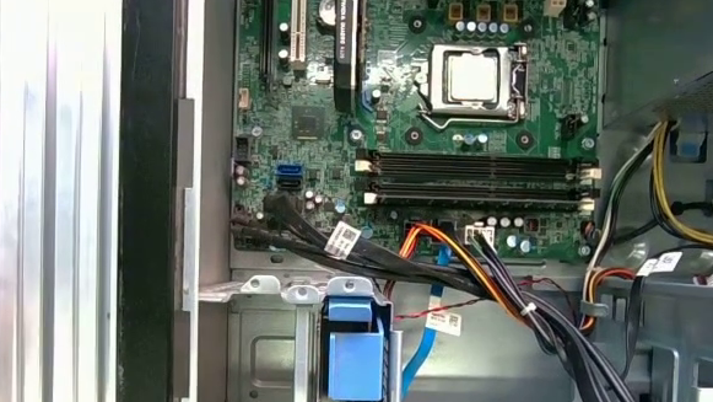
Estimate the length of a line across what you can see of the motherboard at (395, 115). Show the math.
True size ≈ 24.3 cm
Opposite edges: (236, 114), (597, 117)
Apparent size = √((597 - 236)² + (117 - 114)²) = 361 px
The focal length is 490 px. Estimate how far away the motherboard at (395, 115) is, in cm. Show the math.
Distance = focal length × true size / apparent size = 490 × 24.3 / 361 = 33.0 cm
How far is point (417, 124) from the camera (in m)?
0.33
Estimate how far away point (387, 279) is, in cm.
27.3
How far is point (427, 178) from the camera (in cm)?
31.9
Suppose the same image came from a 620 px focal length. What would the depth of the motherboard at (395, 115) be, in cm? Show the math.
Distance = focal length × true size / apparent size = 620 × 24.3 / 361 = 41.7 cm
